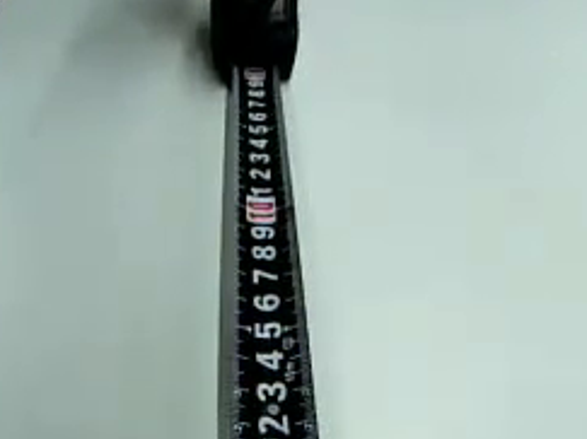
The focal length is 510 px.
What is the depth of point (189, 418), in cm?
14.4
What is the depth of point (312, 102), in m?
0.255
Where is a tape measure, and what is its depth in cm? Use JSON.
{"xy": [269, 394], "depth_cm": 13.4}
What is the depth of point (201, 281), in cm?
17.9
